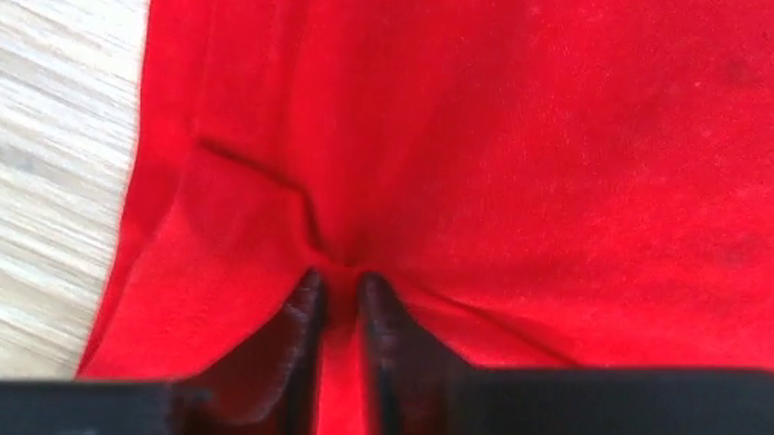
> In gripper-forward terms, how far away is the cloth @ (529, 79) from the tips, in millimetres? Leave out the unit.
24
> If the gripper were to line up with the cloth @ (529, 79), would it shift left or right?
right
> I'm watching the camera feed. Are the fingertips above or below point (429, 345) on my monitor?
above
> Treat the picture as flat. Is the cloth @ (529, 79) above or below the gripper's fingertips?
above
